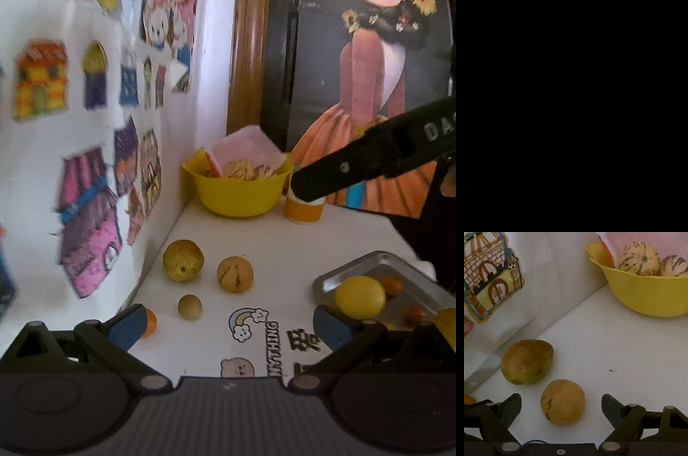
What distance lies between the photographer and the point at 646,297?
207 mm

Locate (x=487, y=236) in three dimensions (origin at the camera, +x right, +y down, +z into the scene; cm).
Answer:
(-9.2, -12.0, 14.1)

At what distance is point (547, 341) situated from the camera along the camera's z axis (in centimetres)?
25.8

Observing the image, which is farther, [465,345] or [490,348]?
[490,348]

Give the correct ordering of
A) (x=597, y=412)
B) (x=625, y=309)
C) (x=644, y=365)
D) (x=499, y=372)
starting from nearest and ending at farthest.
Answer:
(x=597, y=412)
(x=644, y=365)
(x=499, y=372)
(x=625, y=309)

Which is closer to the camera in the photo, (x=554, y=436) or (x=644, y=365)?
(x=554, y=436)

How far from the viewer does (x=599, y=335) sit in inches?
9.72

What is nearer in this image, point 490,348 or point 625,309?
point 490,348

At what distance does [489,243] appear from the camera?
0.15m

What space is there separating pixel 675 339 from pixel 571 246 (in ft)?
0.68

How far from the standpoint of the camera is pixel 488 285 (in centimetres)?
16.6

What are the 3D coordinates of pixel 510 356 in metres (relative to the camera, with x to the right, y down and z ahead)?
(-0.072, 0.014, 0.180)

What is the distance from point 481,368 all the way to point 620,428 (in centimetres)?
20.6

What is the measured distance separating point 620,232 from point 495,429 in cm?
24.5

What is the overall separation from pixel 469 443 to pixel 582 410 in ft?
0.42

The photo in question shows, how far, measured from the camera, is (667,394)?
0.17m

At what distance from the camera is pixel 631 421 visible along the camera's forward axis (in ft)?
0.24

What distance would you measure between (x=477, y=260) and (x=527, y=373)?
138 mm

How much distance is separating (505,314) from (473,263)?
0.08 metres

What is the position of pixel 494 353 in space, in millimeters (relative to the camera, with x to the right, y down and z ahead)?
(-110, 12, 217)

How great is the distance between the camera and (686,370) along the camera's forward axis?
184mm

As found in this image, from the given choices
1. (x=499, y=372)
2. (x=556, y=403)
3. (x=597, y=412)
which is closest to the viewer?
(x=556, y=403)

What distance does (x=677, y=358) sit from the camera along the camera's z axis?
0.20 meters
